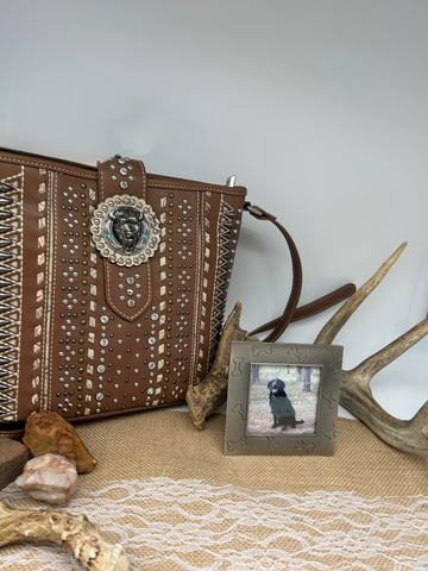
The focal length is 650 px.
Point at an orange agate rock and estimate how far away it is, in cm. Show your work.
Position in the image: (56, 439)
Edge pixels: (27, 419), (94, 465)
Apparent span = sqrt((94 - 27)**2 + (465 - 419)**2) = 81 px
Physical span ~ 7.4 cm
Distance = focal length * physical span / apparent span = 650 * 7.4 / 81 = 59.4 cm
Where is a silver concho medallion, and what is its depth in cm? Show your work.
Position in the image: (125, 230)
Edge pixels: (105, 200), (146, 261)
Apparent span = sqrt((146 - 105)**2 + (261 - 200)**2) = 73 px
Physical span ~ 7.5 cm
Distance = focal length * physical span / apparent span = 650 * 7.5 / 73 = 66.8 cm
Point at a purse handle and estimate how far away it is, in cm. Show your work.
Position in the image: (295, 287)
Edge pixels: (262, 208), (304, 318)
Apparent span = sqrt((304 - 262)**2 + (318 - 208)**2) = 118 px
Physical span ~ 15.5 cm
Distance = focal length * physical span / apparent span = 650 * 15.5 / 118 = 85.4 cm
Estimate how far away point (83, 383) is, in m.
0.661
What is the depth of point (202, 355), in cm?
73.0
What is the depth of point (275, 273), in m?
0.881
